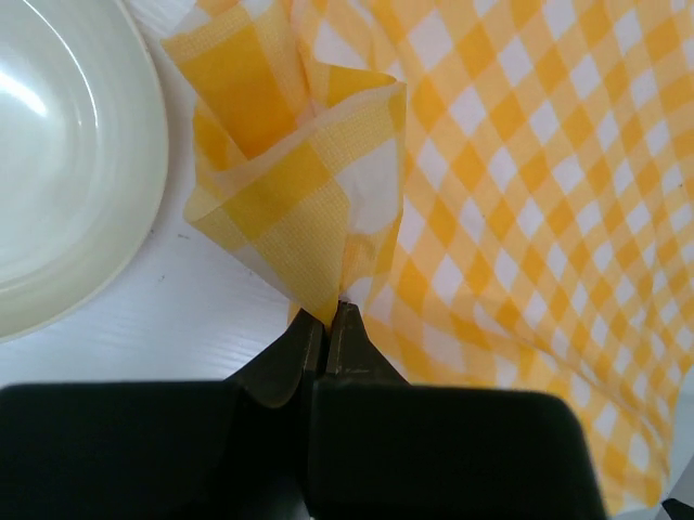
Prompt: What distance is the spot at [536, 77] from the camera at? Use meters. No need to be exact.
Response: Approx. 0.30 meters

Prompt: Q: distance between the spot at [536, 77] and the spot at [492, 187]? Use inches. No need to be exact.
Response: Approx. 3 inches

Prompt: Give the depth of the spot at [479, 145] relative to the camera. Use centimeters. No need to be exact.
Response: Approx. 30 centimeters

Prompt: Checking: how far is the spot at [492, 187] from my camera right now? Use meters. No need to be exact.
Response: Approx. 0.31 meters

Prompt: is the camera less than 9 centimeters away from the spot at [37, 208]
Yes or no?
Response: No

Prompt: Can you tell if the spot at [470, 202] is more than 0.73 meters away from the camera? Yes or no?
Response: No

